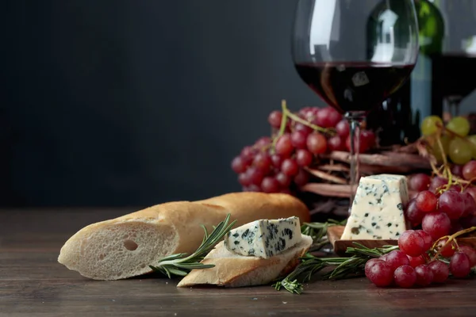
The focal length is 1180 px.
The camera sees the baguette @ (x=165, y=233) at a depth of ninety centimetres.
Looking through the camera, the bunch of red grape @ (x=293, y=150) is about one hundred fourteen centimetres away.
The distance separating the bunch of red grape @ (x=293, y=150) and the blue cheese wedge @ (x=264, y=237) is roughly twenty-nine centimetres.
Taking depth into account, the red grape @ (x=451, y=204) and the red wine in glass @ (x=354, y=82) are fifteen centimetres apart.
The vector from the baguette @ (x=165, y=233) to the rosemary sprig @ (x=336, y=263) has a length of thirteen centimetres.
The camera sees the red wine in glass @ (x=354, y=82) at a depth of ninety-eight centimetres.
